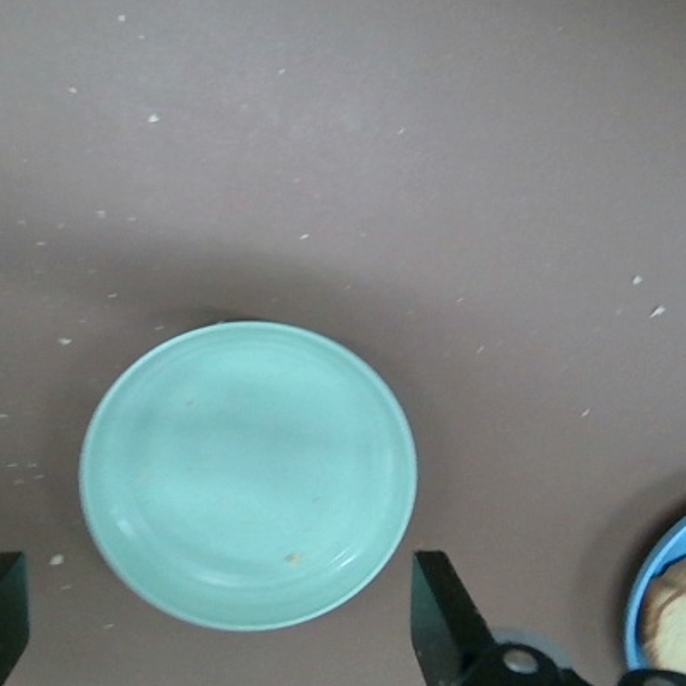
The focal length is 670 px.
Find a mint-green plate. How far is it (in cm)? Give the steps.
Position in the image: (247, 479)
Edge pixels: (81, 476), (415, 476)
Span in the image = 415 − 81 = 334 px
Actual span ≈ 20.2 cm
Distance = focal length × actual span / span in the image = 670 × 20.2 / 334 = 40.5 cm
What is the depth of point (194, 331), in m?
0.377
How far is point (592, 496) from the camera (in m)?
0.433
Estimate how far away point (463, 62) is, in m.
0.377
